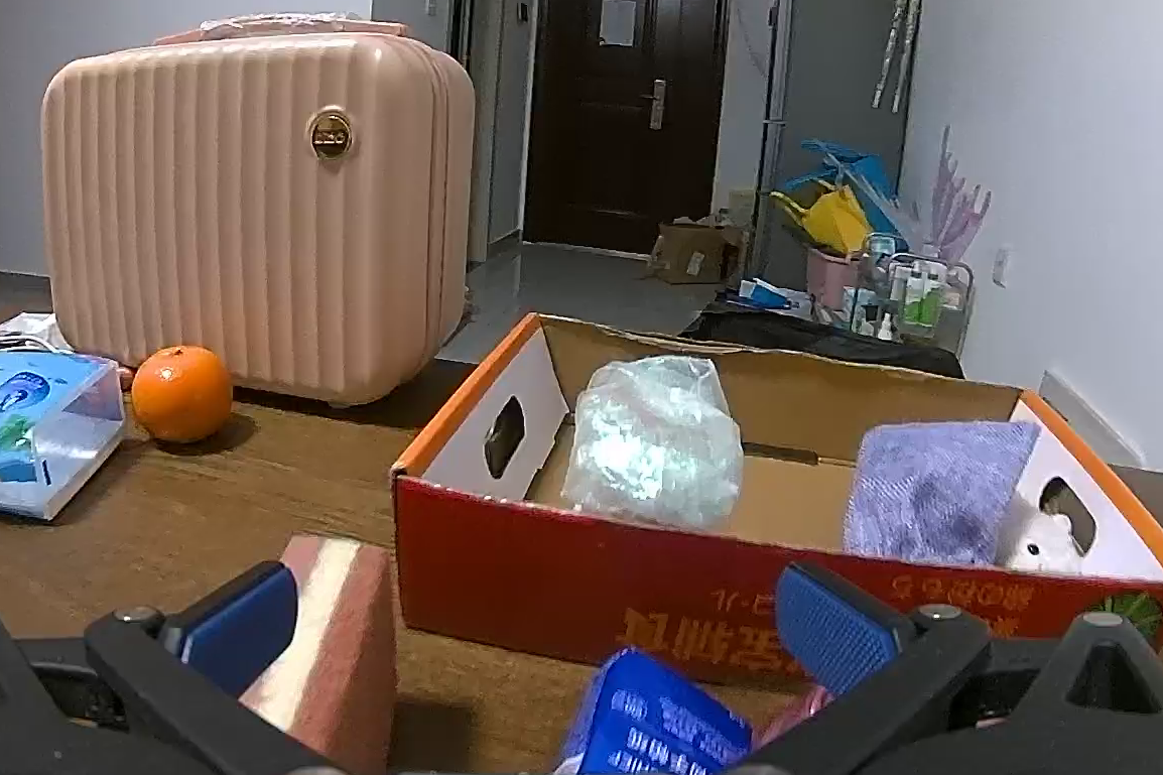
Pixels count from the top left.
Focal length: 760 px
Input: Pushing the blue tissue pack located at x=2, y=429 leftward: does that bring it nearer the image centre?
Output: no
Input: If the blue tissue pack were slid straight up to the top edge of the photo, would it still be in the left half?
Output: yes
